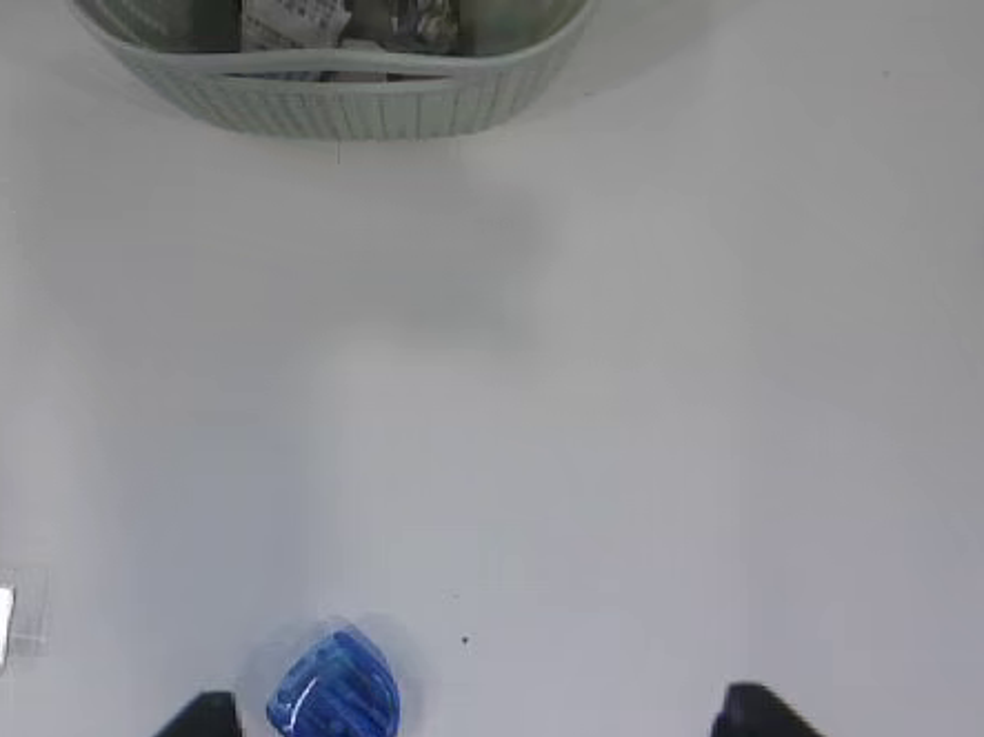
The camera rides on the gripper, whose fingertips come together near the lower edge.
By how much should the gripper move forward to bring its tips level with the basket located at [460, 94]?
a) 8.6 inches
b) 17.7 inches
a)
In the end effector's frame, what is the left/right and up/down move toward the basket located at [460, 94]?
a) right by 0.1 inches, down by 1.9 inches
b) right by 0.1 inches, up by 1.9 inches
b)
